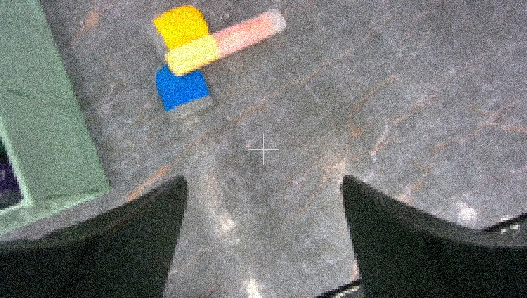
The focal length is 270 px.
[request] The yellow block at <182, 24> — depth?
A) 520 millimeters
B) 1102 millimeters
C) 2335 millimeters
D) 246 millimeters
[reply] D
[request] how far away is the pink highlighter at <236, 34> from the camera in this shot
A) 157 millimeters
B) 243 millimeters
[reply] B
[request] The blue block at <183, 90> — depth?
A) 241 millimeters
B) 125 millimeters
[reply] A
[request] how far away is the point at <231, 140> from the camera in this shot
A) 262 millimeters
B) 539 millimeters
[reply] A
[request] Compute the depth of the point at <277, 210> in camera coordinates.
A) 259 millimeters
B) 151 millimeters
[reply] A
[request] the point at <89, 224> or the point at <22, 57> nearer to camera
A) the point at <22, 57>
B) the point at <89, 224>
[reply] B
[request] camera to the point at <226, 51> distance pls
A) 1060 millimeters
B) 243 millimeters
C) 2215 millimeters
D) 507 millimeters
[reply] B
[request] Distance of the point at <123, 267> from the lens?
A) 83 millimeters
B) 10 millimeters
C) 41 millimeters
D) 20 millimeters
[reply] A
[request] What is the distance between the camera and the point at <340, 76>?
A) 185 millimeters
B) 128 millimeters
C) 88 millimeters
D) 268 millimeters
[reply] D
